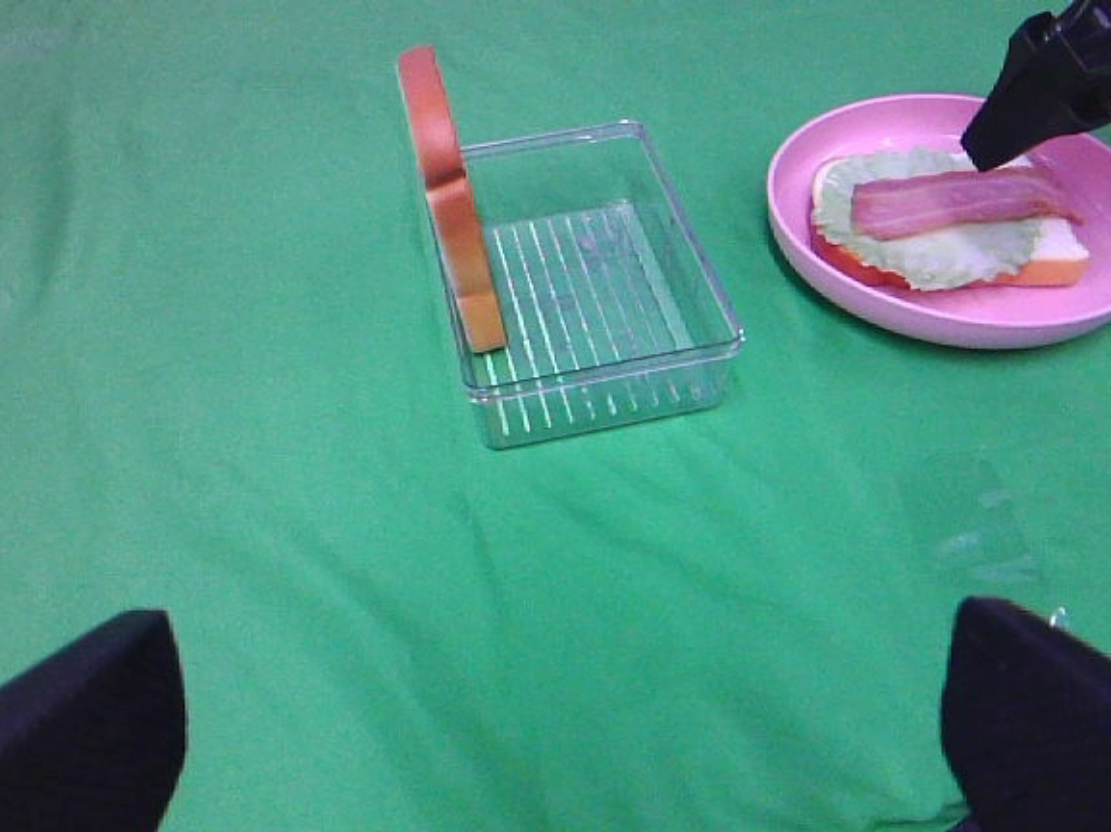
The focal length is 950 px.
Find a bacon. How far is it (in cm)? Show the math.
Pixel: (894, 210)
Endpoints: (853, 212), (1062, 190)
Size in pixels = √((1062 - 853)² + (212 - 190)²) = 210 px
True size ≈ 11.4 cm
Depth = focal length × true size / size in pixels = 950 × 11.4 / 210 = 51.6 cm
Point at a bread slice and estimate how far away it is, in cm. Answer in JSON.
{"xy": [1059, 259], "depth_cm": 49.8}
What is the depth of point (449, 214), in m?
0.43
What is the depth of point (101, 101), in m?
0.68
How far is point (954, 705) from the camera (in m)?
0.12
